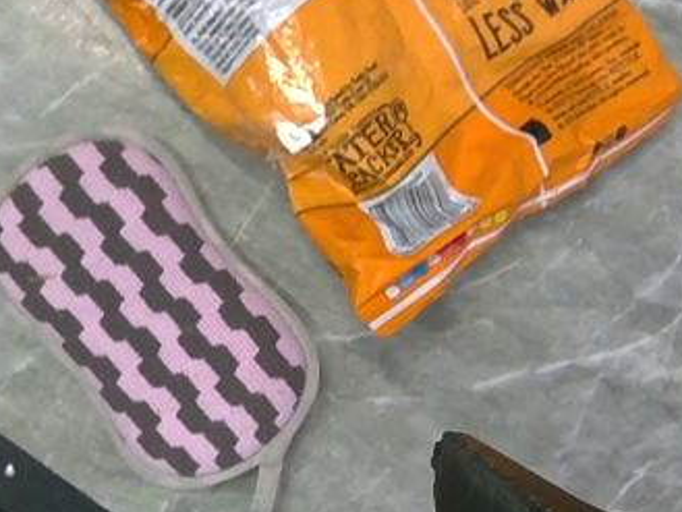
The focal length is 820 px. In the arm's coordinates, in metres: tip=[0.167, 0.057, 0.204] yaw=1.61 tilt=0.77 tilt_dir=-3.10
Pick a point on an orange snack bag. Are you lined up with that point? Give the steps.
Orange snack bag: pixel (403, 27)
Where the gripper would land if it went straight down: (216, 349)
Offset right in the picture: about 0.070 m
Offset up in the picture: about 0.122 m
Picture right, in the arm's axes = (cos(yaw), sin(yaw)) = (cos(1.61), sin(1.61)) = (-0.039, 0.999)
Picture up, in the arm's axes = (-sin(yaw), cos(yaw)) = (-0.999, -0.039)
Move = offset right * picture right + offset up * picture up = 0.070 * (-0.039, 0.999) + 0.122 * (-0.999, -0.039) = (-0.125, 0.065) m
Target = tip + move = (0.167, 0.057) + (-0.125, 0.065) = (0.042, 0.122) m
Length of the move = sqrt((-0.125)^2 + 0.065^2) = 0.141 m
Lined up (within 0.02 m)? 0.141 >= 0.02, so no
